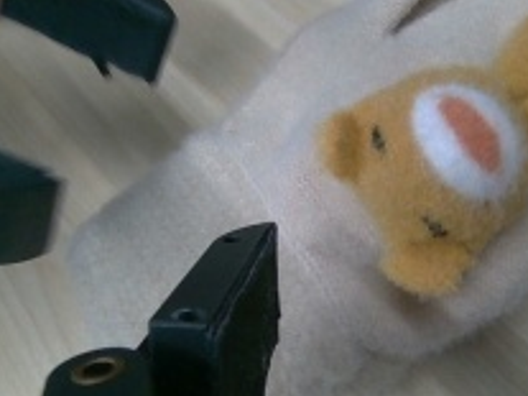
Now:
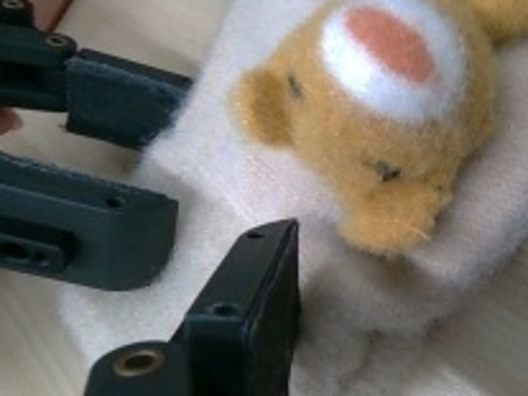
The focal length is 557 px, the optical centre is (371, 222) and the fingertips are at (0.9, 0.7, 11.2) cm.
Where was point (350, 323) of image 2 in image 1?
[359, 342]
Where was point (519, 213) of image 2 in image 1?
[520, 285]
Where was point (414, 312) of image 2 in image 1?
[417, 344]
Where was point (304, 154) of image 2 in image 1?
[367, 194]
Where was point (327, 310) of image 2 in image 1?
[341, 327]
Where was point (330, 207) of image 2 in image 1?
[375, 242]
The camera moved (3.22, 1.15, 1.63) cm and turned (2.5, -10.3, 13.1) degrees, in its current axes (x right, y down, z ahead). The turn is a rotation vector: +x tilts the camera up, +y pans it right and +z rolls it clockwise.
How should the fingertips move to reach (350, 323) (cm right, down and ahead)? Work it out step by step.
Match in image 1: (359, 342)
Lens distortion: small
With the camera's turn undone = (359, 342) rotated by (-2.5, 10.3, -13.1) degrees = (491, 358)
Disparity in x = 491 - 350 = 141 px
Pixels from centre = 491 - 371 = 120 px
Depth = (focal length * move right - pixels from centre * move ahead) / disparity = (557 * 3.22 - 120 * 1.63) / 141 = (1793.54 - 195.6) / 141 = 1597.94 / 141 = 11.3 cm
Right of the camera = (x - centre x) * depth / focal length = (350 - 371) * 11.3 / 557 = -0.4 cm
Down from the camera = (y - centre y) * depth / focal length = (323 - 222) * 11.3 / 557 = 2.0 cm
Offset = (right, down, depth) - fingertips = (-0.4, 2.0, 11.3) - (0.9, 0.7, 11.2) = (-1.3, 1.3, 0.1) cm
Between the fingers? maybe
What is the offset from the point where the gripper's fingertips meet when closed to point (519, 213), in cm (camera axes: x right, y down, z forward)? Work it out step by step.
Match in image 1: (520, 285)
Lens distortion: small
With the camera's turn undone = (520, 285) rotated by (-2.5, 10.3, -13.1) degrees = (649, 265)
Disparity in x = 649 - 519 = 130 px
Pixels from centre = 649 - 371 = 278 px
Depth = (focal length * move right - pixels from centre * move ahead) / disparity = (557 * 3.22 - 278 * 1.63) / 130 = (1793.54 - 453.14) / 130 = 1340.4 / 130 = 10.3 cm
Right of the camera = (x - centre x) * depth / focal length = (519 - 371) * 10.3 / 557 = 2.7 cm
Down from the camera = (y - centre y) * depth / focal length = (213 - 222) * 10.3 / 557 = -0.2 cm
Offset = (right, down, depth) - fingertips = (2.7, -0.2, 10.3) - (0.9, 0.7, 11.2) = (1.8, -0.9, -0.9) cm
Between the fingers? maybe
